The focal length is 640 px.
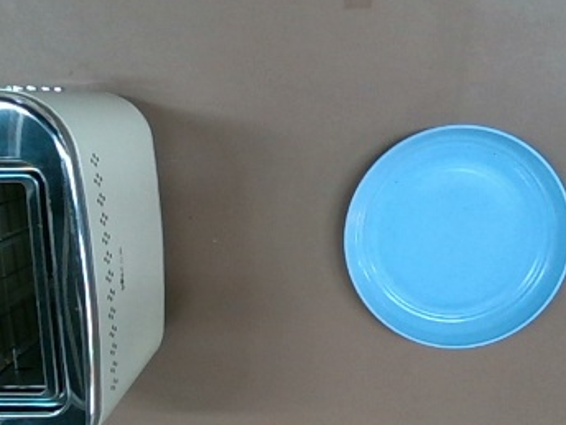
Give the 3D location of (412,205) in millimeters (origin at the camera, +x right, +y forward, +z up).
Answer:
(114, 555, 7)

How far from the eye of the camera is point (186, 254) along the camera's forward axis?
23.12 inches

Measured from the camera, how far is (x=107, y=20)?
55.5 cm

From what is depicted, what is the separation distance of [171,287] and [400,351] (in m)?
0.220

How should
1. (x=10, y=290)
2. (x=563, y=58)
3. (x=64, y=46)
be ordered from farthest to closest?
(x=64, y=46) > (x=563, y=58) > (x=10, y=290)

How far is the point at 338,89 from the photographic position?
54.9 centimetres

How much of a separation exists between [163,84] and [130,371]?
0.790ft

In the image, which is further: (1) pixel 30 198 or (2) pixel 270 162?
(2) pixel 270 162

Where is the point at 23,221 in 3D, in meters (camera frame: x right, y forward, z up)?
(-0.166, 0.423, -0.006)

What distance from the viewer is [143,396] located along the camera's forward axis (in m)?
0.617

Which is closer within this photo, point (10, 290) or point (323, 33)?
point (10, 290)

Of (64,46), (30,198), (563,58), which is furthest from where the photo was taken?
(64,46)

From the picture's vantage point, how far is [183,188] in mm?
577

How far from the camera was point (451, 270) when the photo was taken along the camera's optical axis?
56.3 cm

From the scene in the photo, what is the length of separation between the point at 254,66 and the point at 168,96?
0.079 meters

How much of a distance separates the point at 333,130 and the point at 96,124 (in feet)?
0.665

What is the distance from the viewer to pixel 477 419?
593mm

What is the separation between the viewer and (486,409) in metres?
0.590

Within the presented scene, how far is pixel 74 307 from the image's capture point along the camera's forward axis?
0.417m

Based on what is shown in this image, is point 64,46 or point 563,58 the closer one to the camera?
point 563,58

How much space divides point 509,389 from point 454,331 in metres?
0.085

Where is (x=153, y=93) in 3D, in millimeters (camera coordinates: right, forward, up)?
(-111, 563, 103)

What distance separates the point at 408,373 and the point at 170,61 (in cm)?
35.4
